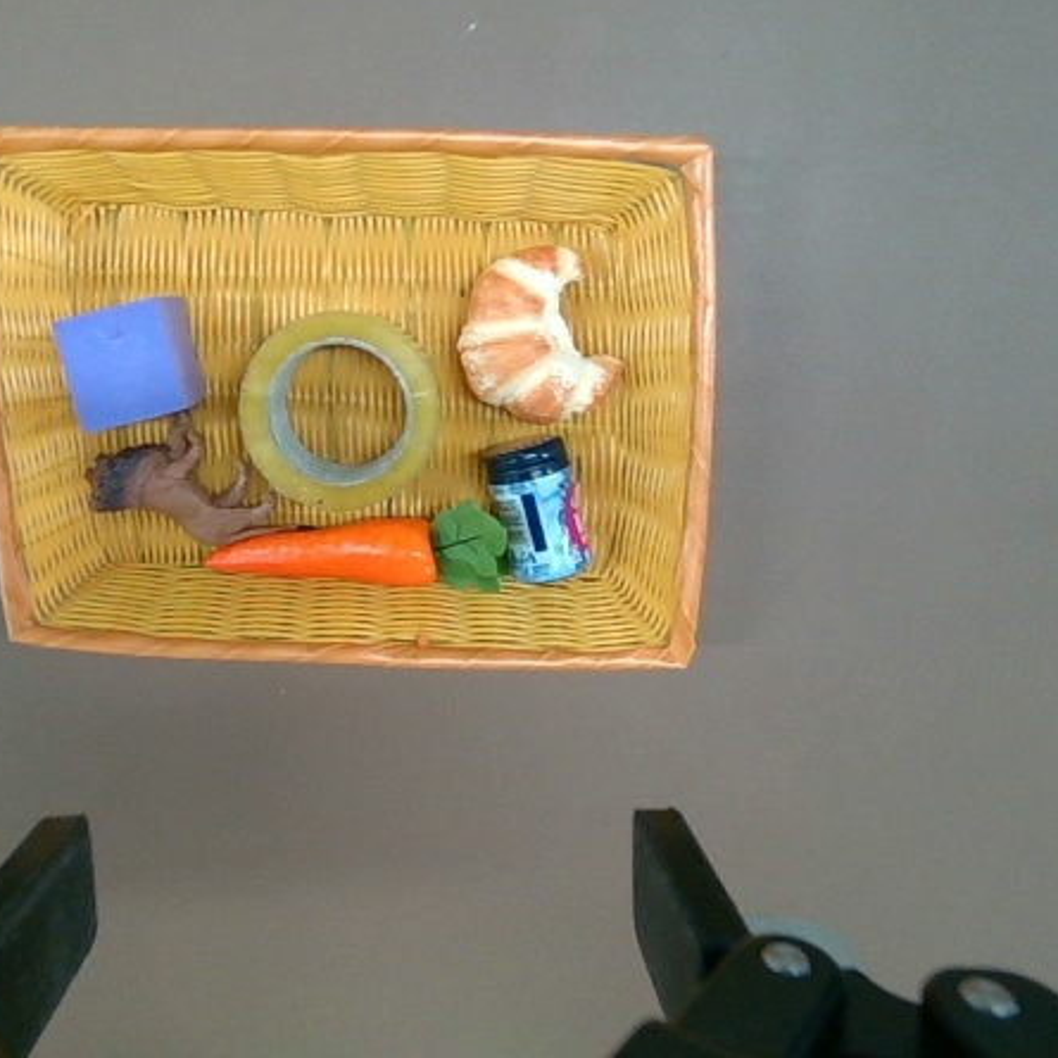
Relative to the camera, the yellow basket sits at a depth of 53 cm.
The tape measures 11 cm across.
